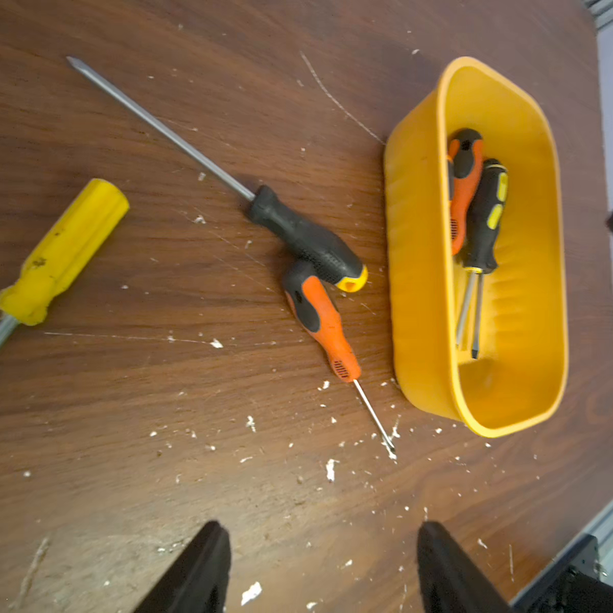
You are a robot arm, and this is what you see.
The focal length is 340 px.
How much further along its pointing direction must the tool tip go to reach the level of the small orange-and-black screwdriver at (323, 317)? No need to be exact.
=> roughly 13 cm
Does the yellow end cap at (354, 283) lie on the left-hand or right-hand side of the gripper?
=> right
On which side, left or right, of the fingers is the yellow-handled flat-blade screwdriver at (61, 254)?
=> left
Where along the depth axis is the yellow end cap at (354, 283), counting from the camera? No need to be exact.
=> roughly 23 cm
What vertical offset, in the gripper frame, lies between the yellow-handled flat-blade screwdriver at (61, 254) and the gripper's approach axis? No need to be exact.
=> up: 5 cm
Find how much the yellow end cap at (354, 283) is above or below the end effector axis, per the wrist camera. No need to be exact.
=> up: 1 cm
